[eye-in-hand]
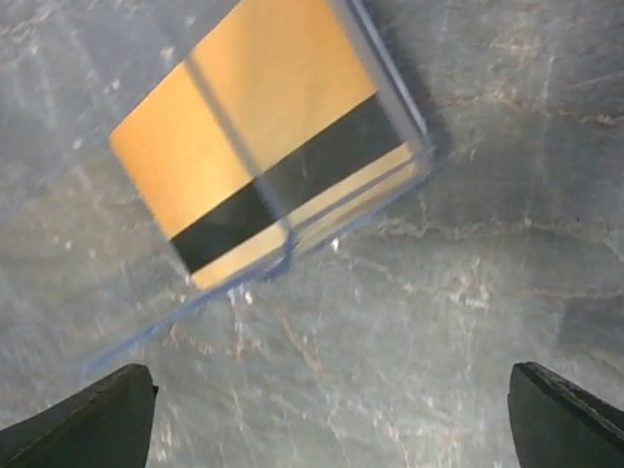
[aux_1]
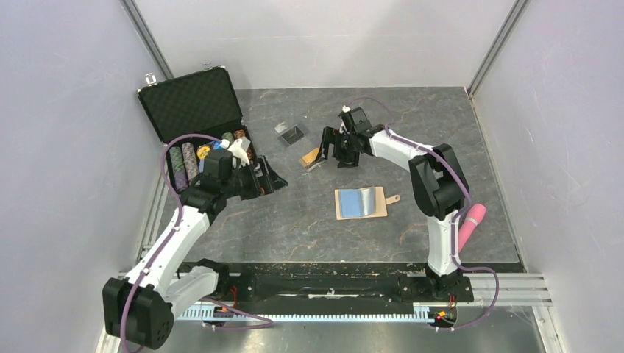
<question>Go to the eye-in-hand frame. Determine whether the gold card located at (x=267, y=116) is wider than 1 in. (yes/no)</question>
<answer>Yes.</answer>
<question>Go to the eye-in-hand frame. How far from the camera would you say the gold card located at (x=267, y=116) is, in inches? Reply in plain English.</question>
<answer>Relative to the camera, the gold card located at (x=267, y=116) sits at a depth of 6.3 in.</answer>
